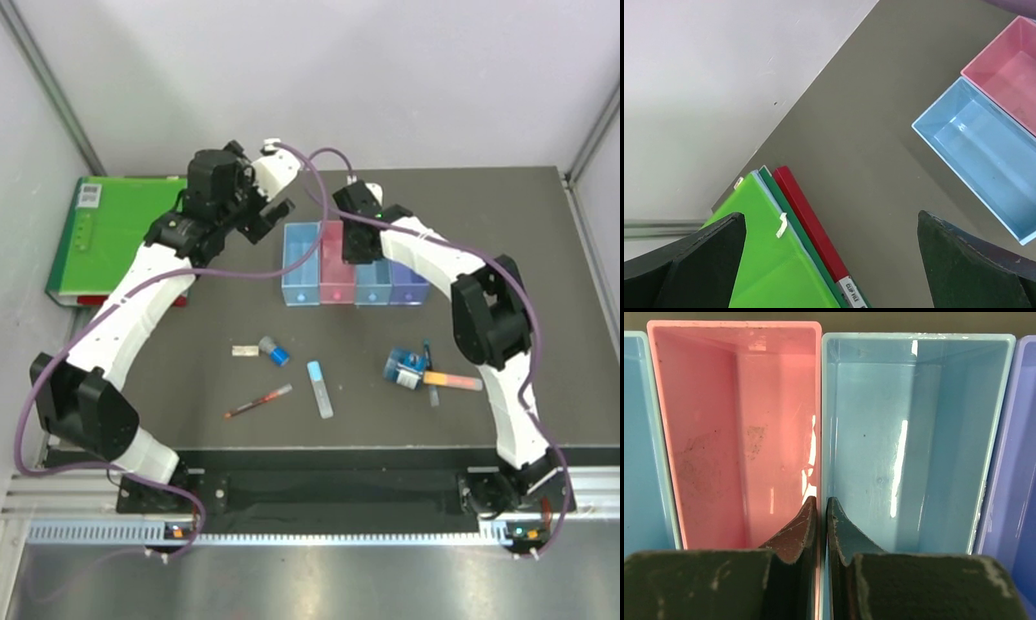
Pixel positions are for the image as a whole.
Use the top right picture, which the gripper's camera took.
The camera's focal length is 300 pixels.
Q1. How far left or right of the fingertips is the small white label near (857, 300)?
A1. Roughly 4cm to the right for the small white label near (857, 300).

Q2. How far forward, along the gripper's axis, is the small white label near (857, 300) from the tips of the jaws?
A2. 6cm forward.

